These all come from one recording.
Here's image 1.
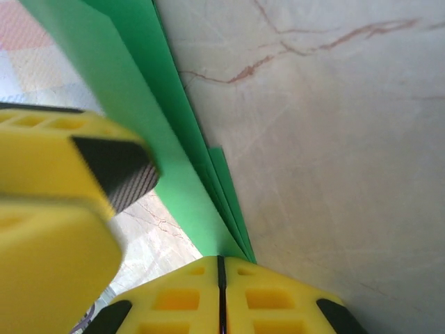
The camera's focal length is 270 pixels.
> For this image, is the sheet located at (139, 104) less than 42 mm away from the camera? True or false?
false
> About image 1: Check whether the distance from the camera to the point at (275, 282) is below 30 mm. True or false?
false
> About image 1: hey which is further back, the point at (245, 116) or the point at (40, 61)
I'd go with the point at (40, 61).
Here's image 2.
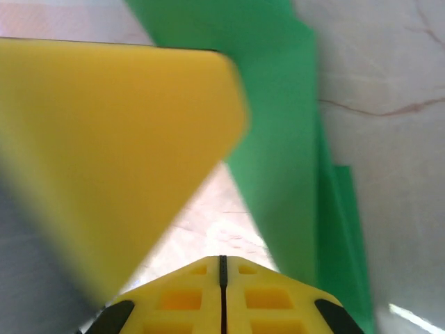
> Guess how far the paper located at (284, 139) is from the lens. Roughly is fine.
It's roughly 82 mm from the lens.
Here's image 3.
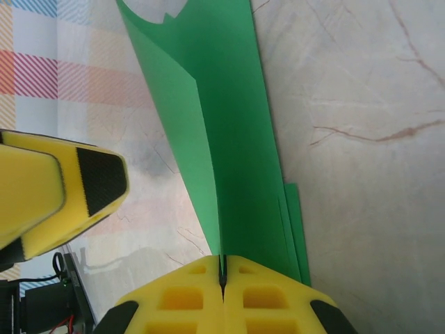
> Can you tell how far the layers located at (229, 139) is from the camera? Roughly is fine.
Estimated at 103 mm.
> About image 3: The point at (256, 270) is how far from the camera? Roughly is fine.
Maybe 77 mm.
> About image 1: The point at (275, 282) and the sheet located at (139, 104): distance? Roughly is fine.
Roughly 62 mm in a straight line.
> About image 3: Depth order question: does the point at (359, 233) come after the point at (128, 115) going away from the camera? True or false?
false
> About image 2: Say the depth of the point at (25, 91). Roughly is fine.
Its depth is about 28 mm.
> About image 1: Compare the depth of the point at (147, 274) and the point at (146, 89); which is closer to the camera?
The point at (146, 89), I think.
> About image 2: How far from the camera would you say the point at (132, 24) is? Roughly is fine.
Roughly 119 mm from the viewpoint.
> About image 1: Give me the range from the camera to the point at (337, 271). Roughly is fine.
Roughly 60 mm.
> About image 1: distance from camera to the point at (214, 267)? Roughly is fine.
Close to 80 mm.
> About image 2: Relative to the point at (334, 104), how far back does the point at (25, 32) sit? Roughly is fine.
Just about 152 mm.
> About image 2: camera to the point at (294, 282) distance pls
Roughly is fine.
I'd say 70 mm.
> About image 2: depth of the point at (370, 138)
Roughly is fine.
It's about 68 mm away.
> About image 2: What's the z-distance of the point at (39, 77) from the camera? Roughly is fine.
About 29 mm from the camera.
